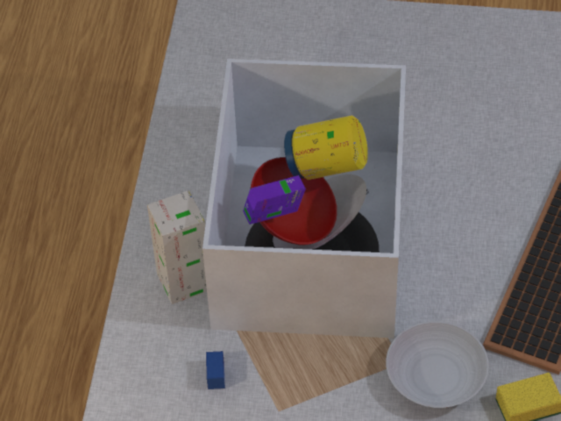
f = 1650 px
Estimate the real-world distance between the bowl at [437, 364] and the jar at [326, 148]. 0.39 m
Estimate the real-world distance between the block at [215, 370] and the box at [273, 199]. 0.29 m
Estimate the real-world distance between pixel [365, 225] and pixel [444, 10]. 0.55 m
Estimate the real-world distance between pixel [234, 286] and pixel [335, 363]. 0.21 m
